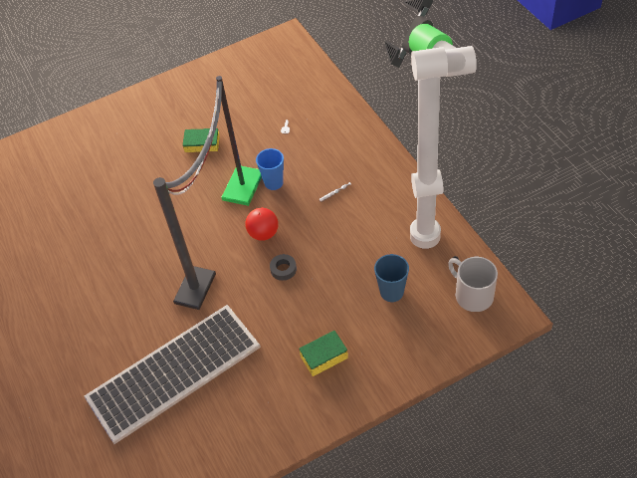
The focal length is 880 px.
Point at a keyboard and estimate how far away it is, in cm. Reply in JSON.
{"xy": [170, 373], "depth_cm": 184.1}
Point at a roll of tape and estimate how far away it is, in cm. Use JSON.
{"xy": [285, 273], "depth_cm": 196.9}
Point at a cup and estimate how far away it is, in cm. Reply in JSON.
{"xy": [271, 167], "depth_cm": 214.4}
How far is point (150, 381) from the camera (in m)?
1.834
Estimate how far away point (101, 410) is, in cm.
180.3
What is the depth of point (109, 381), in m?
1.844
